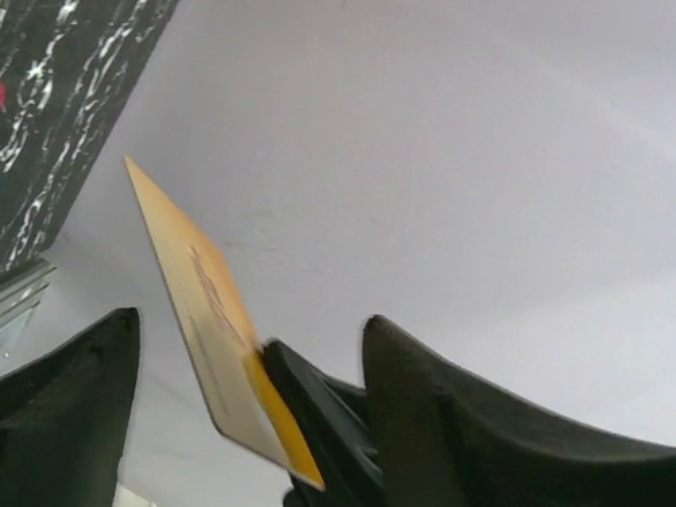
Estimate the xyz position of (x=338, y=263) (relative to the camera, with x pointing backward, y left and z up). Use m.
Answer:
(-0.707, 0.002, -0.012)

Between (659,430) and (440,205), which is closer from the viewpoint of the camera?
(440,205)

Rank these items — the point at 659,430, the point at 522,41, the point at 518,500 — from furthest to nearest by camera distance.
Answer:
the point at 659,430
the point at 522,41
the point at 518,500

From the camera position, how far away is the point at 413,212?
2.286ft

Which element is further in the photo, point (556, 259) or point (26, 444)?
point (556, 259)

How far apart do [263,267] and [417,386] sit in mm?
611

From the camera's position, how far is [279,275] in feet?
2.321

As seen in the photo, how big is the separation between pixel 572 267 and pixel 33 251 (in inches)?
24.14

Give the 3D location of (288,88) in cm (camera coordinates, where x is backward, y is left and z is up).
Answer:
(-65.8, 5.8, 18.7)

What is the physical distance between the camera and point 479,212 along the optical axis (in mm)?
700

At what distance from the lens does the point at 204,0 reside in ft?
2.057

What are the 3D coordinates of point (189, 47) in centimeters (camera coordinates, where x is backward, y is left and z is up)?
(-63.8, 16.7, 23.1)

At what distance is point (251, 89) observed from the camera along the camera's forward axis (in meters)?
0.655

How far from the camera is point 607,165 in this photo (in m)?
0.695

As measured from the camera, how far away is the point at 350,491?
156 millimetres

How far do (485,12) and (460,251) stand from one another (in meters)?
0.264

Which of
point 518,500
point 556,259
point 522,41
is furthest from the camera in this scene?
point 556,259

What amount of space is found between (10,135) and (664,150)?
26.17 inches

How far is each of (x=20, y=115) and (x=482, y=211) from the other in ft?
1.642

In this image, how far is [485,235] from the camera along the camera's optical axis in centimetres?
70.6

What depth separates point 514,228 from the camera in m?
0.706

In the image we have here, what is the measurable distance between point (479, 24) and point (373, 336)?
23.62 inches
